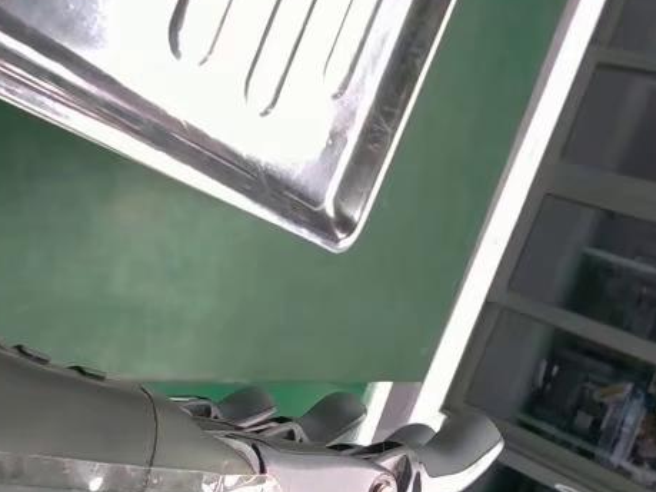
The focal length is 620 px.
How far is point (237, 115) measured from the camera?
0.848 feet

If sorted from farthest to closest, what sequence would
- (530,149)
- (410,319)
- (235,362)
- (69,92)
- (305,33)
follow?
(530,149) > (410,319) > (235,362) > (305,33) > (69,92)

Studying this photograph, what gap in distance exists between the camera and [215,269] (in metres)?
0.389

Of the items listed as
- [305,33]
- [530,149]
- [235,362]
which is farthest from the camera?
[530,149]

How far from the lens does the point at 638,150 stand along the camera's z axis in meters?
2.424

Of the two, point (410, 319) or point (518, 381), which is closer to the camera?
point (410, 319)

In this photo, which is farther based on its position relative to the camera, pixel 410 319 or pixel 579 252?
pixel 579 252

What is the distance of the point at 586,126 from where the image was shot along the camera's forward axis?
2496 millimetres

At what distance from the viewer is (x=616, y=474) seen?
222.3 centimetres

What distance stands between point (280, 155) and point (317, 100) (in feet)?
0.109

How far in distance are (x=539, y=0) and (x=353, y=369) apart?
1.368ft

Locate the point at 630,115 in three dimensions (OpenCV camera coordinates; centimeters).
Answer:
(120.0, -51.6, 244.9)

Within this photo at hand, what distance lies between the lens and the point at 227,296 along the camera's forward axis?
1.330 ft

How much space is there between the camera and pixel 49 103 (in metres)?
0.184

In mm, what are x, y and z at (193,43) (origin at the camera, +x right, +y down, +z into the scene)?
(-50, -75, 234)

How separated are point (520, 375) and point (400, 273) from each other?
2151 mm

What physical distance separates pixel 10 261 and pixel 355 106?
0.179m

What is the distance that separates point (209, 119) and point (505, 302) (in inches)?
94.92

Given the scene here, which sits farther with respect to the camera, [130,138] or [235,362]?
[235,362]

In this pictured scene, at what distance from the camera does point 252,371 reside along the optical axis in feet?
1.475

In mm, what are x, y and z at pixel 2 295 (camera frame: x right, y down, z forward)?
(-150, 23, 283)

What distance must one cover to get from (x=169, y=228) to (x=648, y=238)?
2468 millimetres

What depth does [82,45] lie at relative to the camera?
19.9 centimetres
